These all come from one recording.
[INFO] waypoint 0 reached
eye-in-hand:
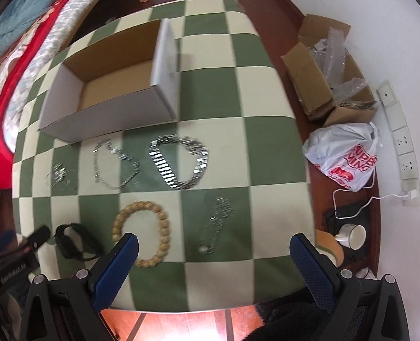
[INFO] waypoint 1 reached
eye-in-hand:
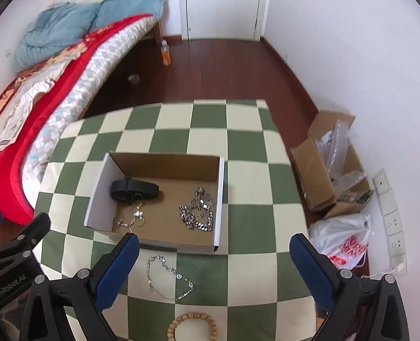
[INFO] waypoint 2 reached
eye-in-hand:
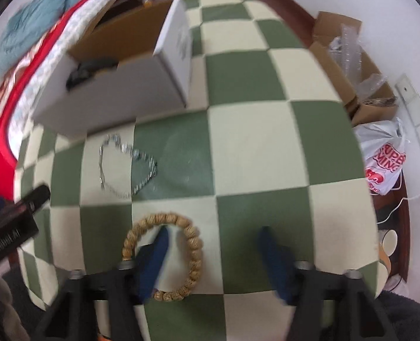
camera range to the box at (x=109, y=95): 13 cm
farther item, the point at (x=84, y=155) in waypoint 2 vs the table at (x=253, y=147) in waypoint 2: the point at (x=84, y=155) in waypoint 2
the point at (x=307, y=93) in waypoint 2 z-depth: 15 cm
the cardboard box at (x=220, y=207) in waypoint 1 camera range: 21 cm
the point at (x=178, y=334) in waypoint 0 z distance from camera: 54 cm
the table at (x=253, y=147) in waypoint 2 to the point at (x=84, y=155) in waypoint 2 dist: 19 cm
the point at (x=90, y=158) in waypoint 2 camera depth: 18 cm
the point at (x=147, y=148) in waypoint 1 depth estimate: 35 cm
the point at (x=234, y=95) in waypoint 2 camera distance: 16 cm
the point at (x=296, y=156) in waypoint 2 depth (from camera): 14 cm
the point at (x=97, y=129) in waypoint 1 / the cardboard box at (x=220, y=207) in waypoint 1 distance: 37 cm
